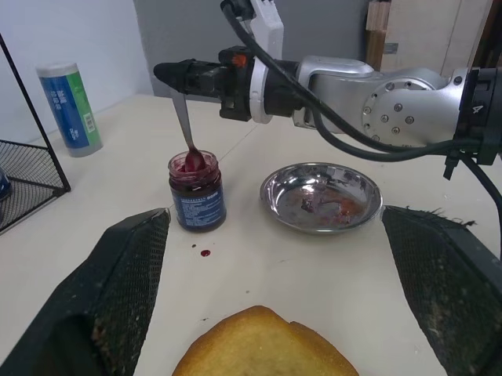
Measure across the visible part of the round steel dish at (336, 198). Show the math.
Actual size ~ 13.7 cm
Edge pixels: (260, 198), (381, 198)
Size in pixels = 381 - 260 = 121 px
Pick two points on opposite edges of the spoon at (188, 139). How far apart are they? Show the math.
Actual size ~ 8.3 cm
Edge pixels: (176, 91), (196, 170)
Size in pixels = sqrt((196 - 176)**2 + (170 - 91)**2) = 81 px
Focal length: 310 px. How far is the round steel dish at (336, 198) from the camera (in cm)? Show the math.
Depth = focal length * actual size / size in pixels = 310 * 13.7 / 121 = 35.1 cm
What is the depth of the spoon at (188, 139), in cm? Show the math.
Depth = focal length * actual size / size in pixels = 310 * 8.3 / 81 = 31.8 cm
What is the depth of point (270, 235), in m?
0.342
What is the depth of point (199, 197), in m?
0.322
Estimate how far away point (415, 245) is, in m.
0.082
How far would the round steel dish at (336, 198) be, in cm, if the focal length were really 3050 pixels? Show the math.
Depth = focal length * actual size / size in pixels = 3050 * 13.7 / 121 = 345.3 cm
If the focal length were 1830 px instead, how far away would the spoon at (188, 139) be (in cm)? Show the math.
Depth = focal length * actual size / size in pixels = 1830 * 8.3 / 81 = 187.5 cm
